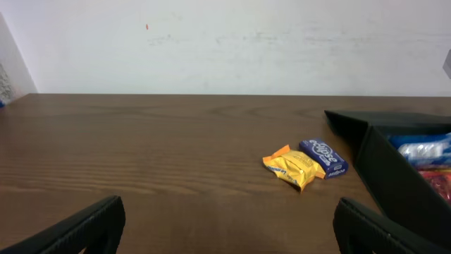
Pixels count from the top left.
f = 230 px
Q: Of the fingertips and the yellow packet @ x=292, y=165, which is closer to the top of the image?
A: the yellow packet @ x=292, y=165
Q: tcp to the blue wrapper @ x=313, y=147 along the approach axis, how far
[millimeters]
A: around 249 millimetres
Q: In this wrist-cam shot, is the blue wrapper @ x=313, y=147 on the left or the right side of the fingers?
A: right
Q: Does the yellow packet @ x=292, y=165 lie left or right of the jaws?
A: right
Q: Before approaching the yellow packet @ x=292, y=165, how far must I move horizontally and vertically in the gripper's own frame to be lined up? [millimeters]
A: 94 millimetres right and 123 millimetres down
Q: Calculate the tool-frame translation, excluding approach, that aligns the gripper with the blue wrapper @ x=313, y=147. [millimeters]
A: 141 millimetres right and 120 millimetres down
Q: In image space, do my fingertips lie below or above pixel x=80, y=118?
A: below
